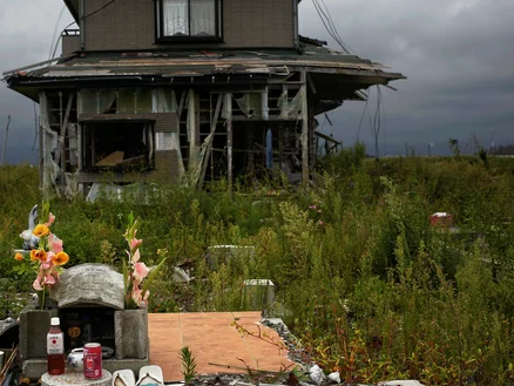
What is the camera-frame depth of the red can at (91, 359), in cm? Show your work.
Edges: (92, 342), (93, 380)
Actual size parallel to the image plane ~ 25.8 cm
Size in pixels = sqrt((93 - 92)**2 + (380 - 342)**2) = 38 px
Focal length ~ 620 px
Distance = focal length * actual size / size in pixels = 620 * 25.8 / 38 = 420.9 cm
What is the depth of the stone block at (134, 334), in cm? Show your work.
Edges: (130, 309), (132, 359)
Actual size parallel to the image plane ~ 38.3 cm
Size in pixels = sqrt((132 - 130)**2 + (359 - 309)**2) = 50 px
Distance = focal length * actual size / size in pixels = 620 * 38.3 / 50 = 474.9 cm
